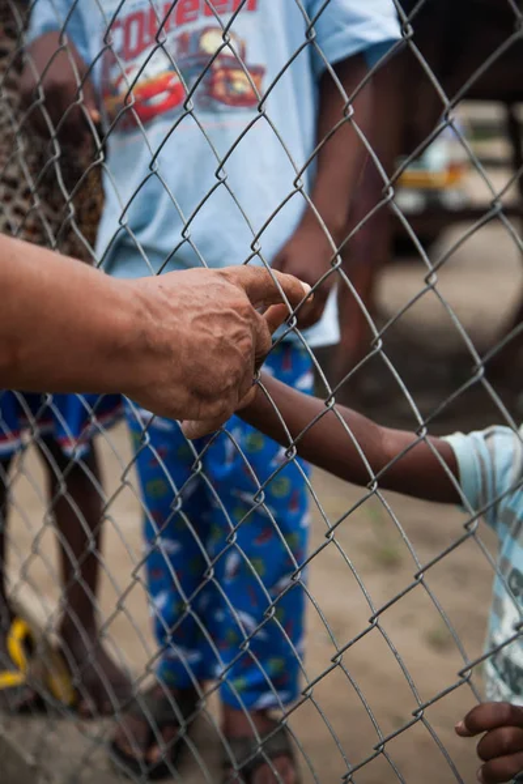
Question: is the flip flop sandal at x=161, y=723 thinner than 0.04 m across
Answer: No.

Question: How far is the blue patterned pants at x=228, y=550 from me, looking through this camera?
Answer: 184.5 cm.

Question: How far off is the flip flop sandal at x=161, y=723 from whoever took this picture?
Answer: 197.1 cm.

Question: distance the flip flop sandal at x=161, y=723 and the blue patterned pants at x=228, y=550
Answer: 30.4 cm.

